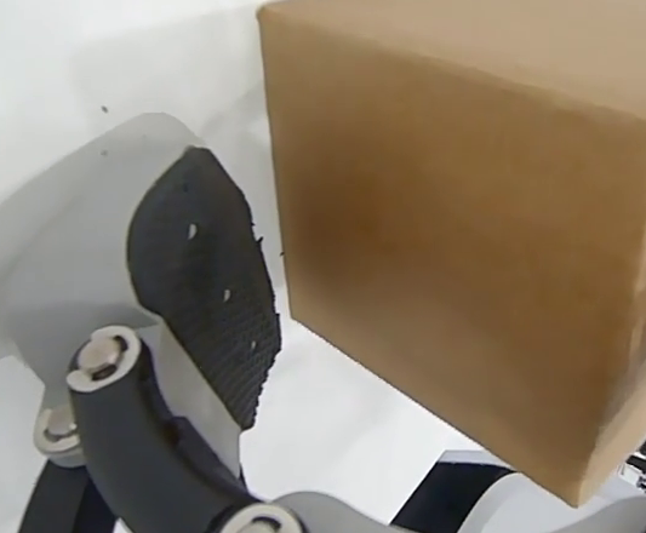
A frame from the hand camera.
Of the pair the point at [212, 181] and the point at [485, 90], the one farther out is the point at [212, 181].
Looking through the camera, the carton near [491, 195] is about 0.088 meters away.
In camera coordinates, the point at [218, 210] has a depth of 0.111 meters.
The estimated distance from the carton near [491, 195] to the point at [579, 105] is 0.022 meters.
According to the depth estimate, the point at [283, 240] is 0.138 meters from the camera.
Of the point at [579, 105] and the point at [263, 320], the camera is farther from the point at [263, 320].
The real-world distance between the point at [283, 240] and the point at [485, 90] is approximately 0.069 meters.
